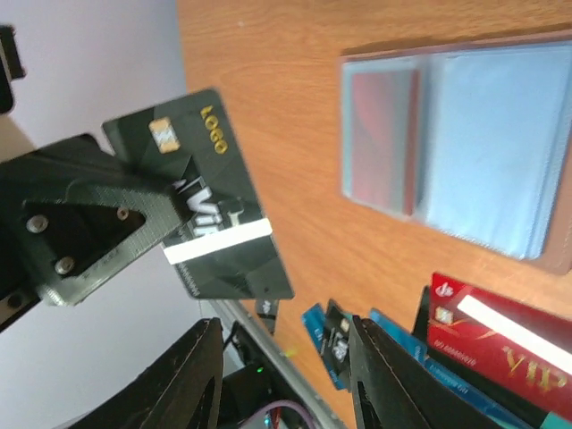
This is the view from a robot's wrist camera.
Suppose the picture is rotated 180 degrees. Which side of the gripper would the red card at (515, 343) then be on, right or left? Left.
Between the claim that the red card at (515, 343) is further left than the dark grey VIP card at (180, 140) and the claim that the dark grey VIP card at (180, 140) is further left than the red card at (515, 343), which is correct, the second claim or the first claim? The second claim.
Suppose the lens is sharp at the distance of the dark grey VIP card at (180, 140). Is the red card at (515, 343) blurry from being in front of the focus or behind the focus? Behind the focus.
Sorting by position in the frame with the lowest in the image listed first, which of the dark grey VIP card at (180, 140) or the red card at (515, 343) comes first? The red card.
